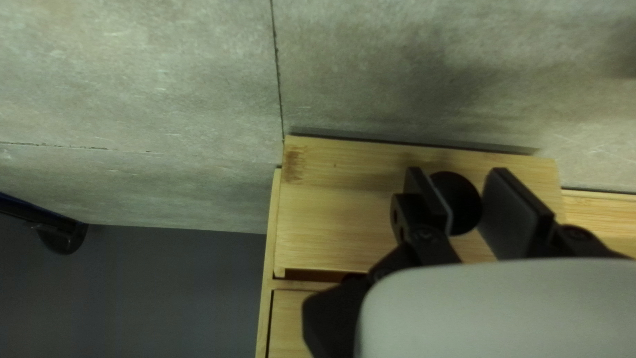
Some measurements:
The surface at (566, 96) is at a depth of 16 cm.
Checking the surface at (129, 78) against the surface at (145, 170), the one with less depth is the surface at (129, 78).
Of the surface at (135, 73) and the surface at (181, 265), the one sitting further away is the surface at (181, 265).
